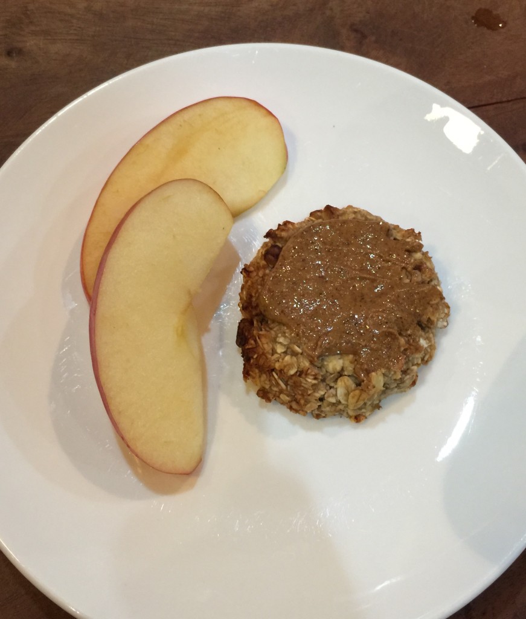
- width of the baked oat cookie at <338, 313> in scene: 2.2 in
- grip width for the apple slice at <156, 323>: 1.0 in
- the apple slice at <156, 323> max extent: 2.8 in
- the apple slice at <156, 323> depth value: 7.0 in
